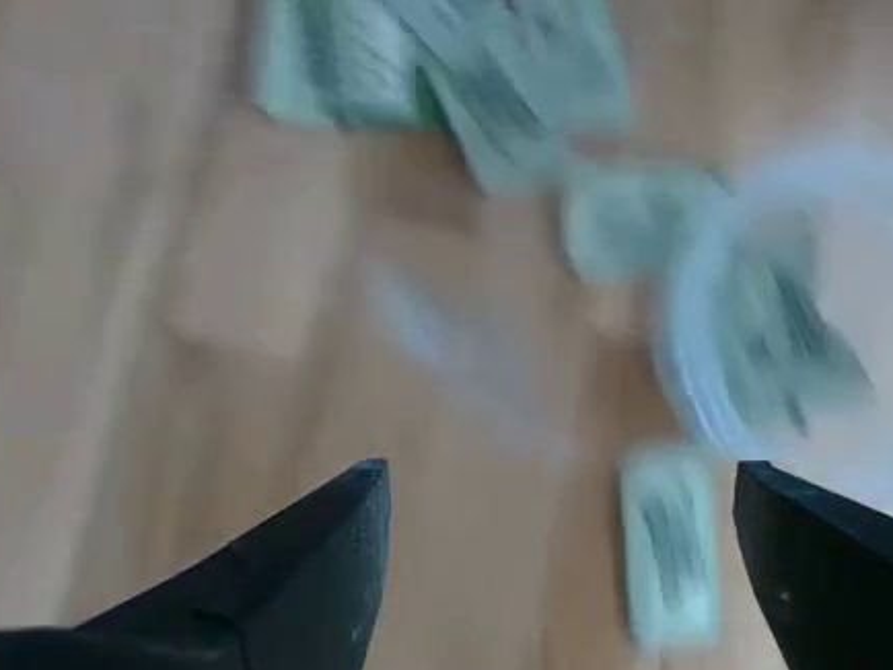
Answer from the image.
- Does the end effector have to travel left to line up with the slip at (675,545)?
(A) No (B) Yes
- (A) No
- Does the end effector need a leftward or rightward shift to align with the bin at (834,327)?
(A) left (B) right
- (B) right
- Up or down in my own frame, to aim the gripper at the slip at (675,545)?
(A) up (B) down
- (B) down
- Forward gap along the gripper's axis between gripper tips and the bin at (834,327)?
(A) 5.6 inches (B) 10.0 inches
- (A) 5.6 inches
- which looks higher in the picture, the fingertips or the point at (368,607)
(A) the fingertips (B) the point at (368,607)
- (A) the fingertips
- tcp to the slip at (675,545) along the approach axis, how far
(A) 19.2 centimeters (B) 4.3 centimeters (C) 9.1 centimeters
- (C) 9.1 centimeters
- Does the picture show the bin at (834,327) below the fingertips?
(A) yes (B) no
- (B) no
